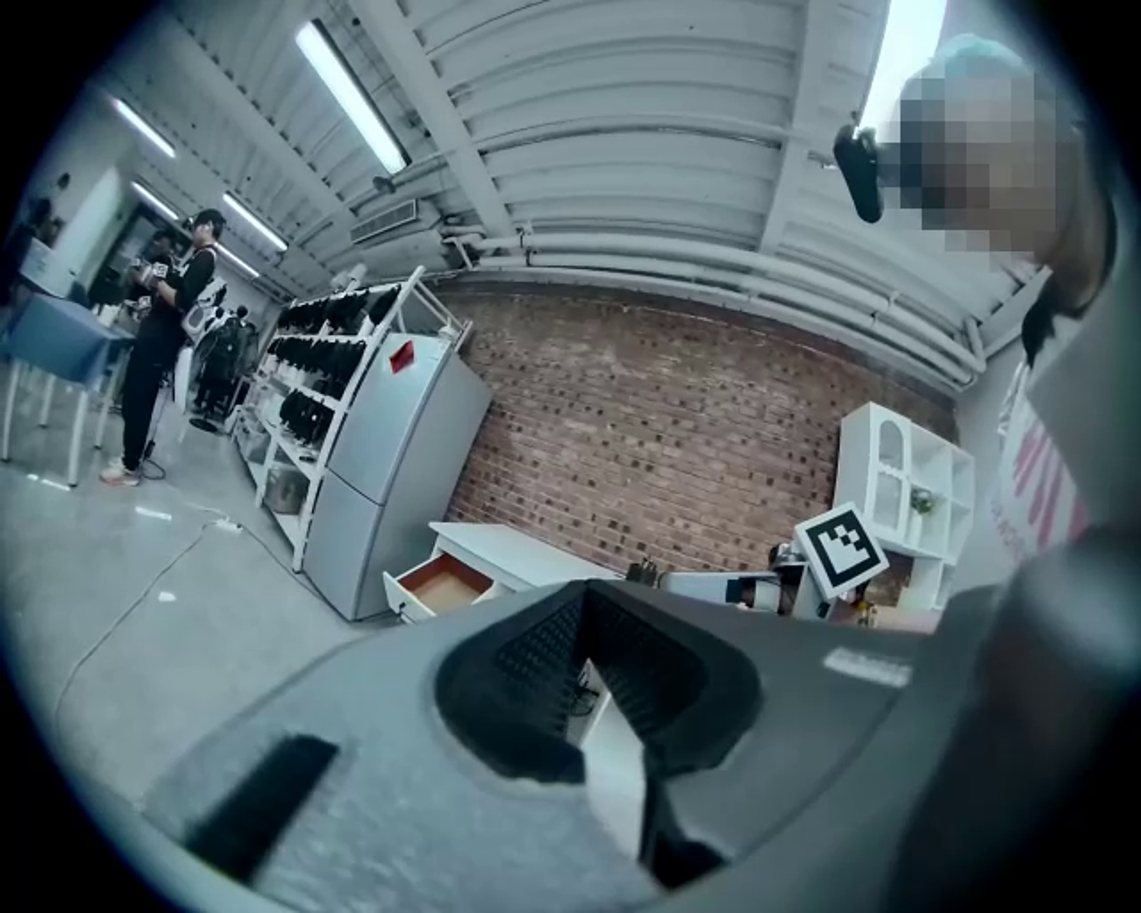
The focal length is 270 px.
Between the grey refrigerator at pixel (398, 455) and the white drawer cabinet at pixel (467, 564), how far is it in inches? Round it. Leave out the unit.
24
